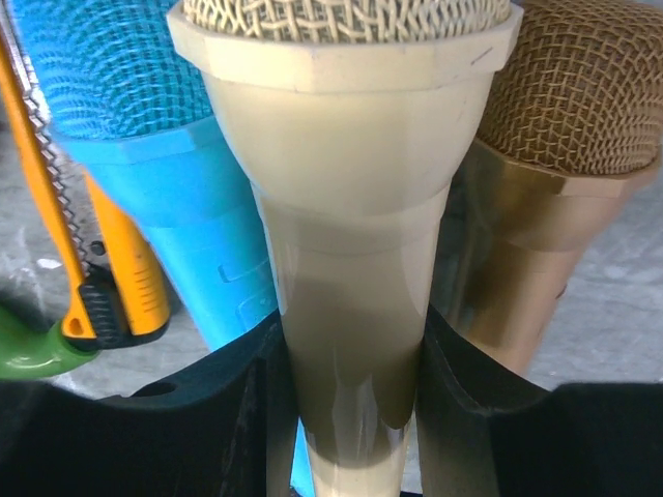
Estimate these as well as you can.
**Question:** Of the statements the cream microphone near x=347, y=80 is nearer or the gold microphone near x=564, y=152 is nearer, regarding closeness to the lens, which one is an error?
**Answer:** The gold microphone is nearer

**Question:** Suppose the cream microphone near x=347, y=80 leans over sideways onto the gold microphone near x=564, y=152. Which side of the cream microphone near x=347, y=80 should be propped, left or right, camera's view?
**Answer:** Right

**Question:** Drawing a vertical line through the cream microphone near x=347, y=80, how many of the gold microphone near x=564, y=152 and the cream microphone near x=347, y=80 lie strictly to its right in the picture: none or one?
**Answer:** One

